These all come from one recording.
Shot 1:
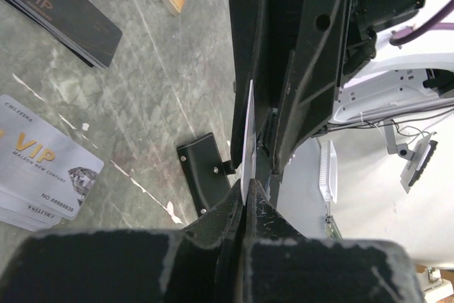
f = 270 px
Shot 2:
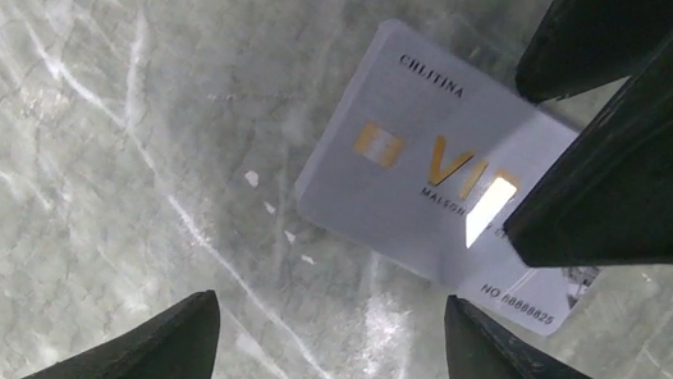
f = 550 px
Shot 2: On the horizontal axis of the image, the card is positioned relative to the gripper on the right.
